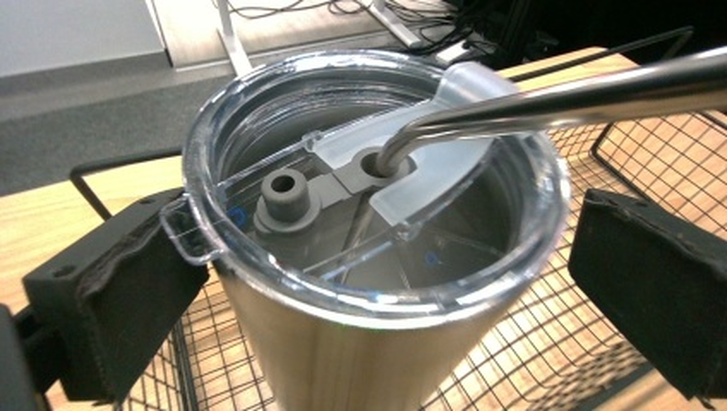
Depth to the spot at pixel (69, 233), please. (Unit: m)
It's about 0.257 m away.
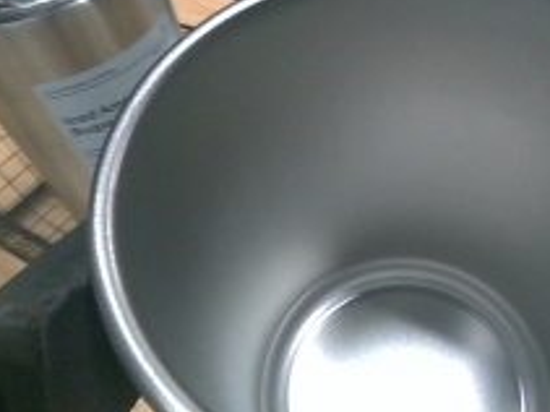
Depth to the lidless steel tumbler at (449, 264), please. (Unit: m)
It's about 0.116 m away.
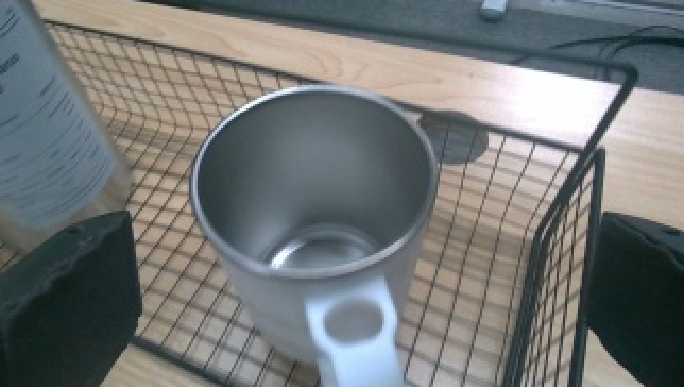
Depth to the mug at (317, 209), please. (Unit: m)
It's about 0.242 m away.
